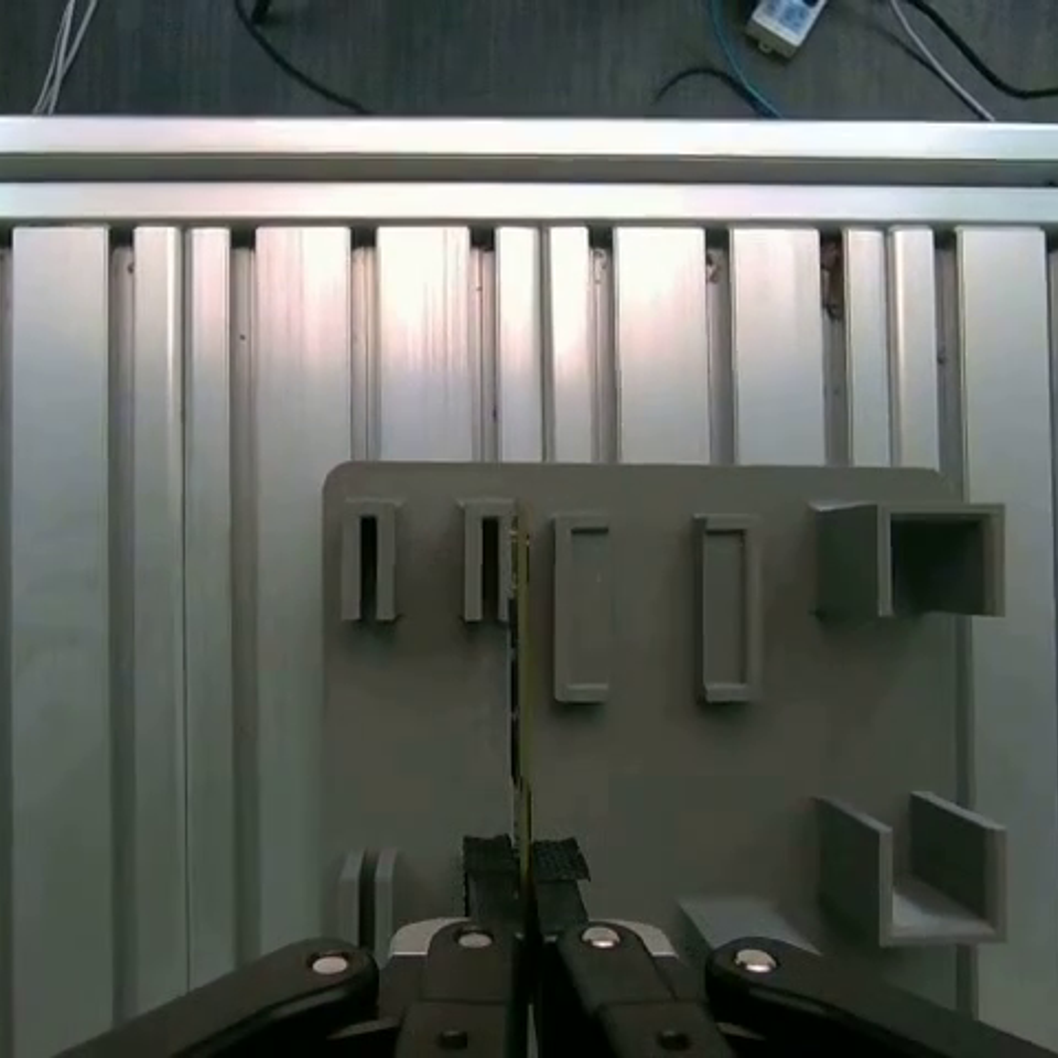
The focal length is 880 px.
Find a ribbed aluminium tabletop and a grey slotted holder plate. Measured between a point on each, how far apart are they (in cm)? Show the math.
Ribbed aluminium tabletop: at (49, 664), depth: about 28.2 cm
Grey slotted holder plate: at (664, 772), depth: about 28.2 cm
Gap in the image plane: about 20.2 cm
Depth gap = 28.2 - 28.2 = 0.0 cm
Distance = sqrt(gap in the image plane^2 + depth gap^2) = sqrt(20.2^2 + 0.0^2) = 20.2 cm
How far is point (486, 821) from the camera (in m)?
0.279
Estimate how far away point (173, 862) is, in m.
0.282
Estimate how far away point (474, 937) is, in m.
0.116
